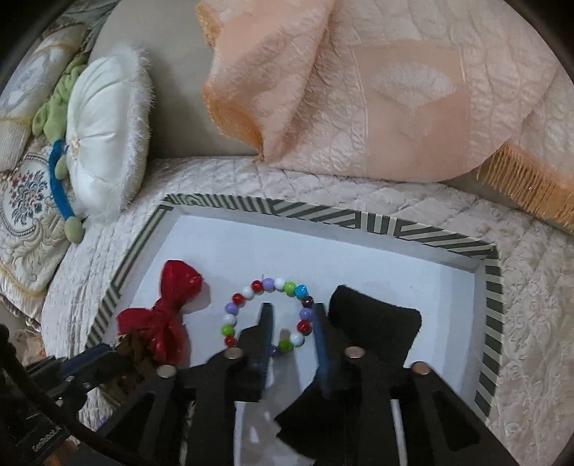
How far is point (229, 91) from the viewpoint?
182mm

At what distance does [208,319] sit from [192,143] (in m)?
0.357

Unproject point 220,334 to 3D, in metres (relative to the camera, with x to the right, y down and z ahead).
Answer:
(-0.054, 0.063, 0.162)

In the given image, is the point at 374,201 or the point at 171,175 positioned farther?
the point at 171,175

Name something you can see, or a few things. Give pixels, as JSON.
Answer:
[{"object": "glossy bead bracelet", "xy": [304, 327]}, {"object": "striped tray", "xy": [492, 287]}]

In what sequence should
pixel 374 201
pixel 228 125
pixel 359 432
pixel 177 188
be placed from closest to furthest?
pixel 359 432 → pixel 374 201 → pixel 228 125 → pixel 177 188

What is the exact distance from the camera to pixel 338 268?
0.167m

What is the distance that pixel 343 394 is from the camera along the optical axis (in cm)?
6.4

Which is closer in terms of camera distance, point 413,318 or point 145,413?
point 145,413

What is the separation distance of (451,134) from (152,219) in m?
0.312

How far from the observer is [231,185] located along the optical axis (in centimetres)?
27.6

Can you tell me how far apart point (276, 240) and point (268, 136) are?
0.457 ft

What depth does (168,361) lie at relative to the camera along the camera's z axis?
0.138 meters

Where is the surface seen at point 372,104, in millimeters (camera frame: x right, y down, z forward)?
(77, -138, 157)

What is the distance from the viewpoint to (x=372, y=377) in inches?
2.49

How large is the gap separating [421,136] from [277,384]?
228 millimetres

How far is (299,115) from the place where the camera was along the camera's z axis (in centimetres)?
20.2

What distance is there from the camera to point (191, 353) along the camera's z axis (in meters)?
0.158
